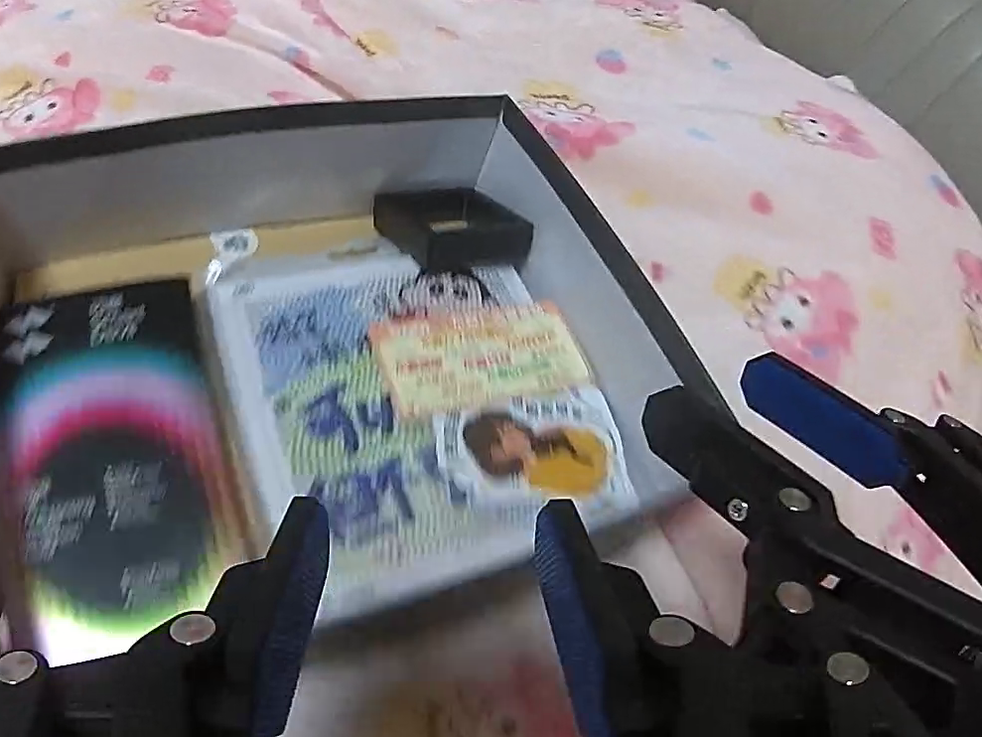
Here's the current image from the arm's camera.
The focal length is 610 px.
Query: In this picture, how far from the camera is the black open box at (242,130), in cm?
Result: 27.1 centimeters.
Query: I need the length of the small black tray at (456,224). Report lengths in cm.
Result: 8.9 centimeters.
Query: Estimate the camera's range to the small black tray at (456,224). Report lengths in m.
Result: 0.325 meters.
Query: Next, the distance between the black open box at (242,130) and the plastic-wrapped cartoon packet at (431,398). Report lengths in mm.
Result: 157 millimeters.
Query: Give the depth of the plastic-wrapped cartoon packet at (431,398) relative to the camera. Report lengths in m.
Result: 0.274 meters.
